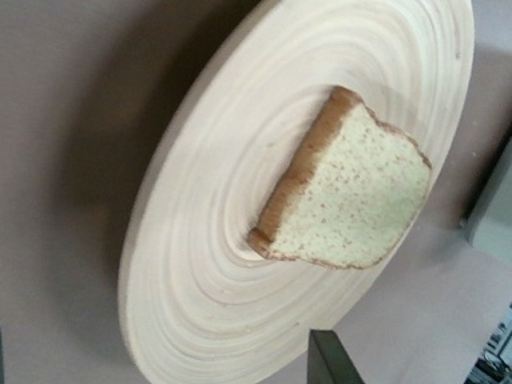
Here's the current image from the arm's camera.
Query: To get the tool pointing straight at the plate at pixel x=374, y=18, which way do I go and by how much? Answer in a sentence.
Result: That's 118 mm right and 134 mm up.
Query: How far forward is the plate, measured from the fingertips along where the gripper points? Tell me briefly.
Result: 145 mm more.
